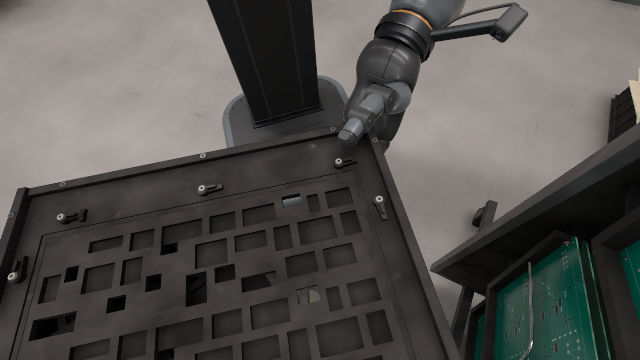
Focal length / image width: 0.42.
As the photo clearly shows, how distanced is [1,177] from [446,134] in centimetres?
180.5

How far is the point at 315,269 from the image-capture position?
218mm

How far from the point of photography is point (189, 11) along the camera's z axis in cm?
161.5

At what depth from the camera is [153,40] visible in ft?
4.948

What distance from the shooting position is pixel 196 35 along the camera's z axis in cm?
150.8

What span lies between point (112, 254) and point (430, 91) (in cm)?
128.1

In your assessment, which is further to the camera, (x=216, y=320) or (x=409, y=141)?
(x=409, y=141)

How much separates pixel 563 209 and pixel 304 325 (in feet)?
1.185

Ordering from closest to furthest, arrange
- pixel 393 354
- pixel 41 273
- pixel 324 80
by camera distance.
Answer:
pixel 393 354 → pixel 41 273 → pixel 324 80

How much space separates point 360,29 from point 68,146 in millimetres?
1453

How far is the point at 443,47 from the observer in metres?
1.362

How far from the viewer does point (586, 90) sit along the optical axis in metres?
1.191

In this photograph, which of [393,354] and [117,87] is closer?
[393,354]

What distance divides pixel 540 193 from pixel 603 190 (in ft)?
0.217

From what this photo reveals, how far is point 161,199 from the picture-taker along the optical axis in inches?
9.73

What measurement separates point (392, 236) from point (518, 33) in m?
1.661

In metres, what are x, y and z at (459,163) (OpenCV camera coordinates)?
(0.525, -0.062, 1.061)

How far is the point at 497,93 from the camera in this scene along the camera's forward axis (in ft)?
3.969

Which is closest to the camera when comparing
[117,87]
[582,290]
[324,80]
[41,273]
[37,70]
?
[41,273]

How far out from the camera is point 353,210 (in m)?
0.235

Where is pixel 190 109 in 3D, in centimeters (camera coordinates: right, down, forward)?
(-58.0, -31.6, 126.2)

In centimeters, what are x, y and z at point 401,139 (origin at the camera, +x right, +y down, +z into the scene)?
(32.5, -16.2, 112.6)
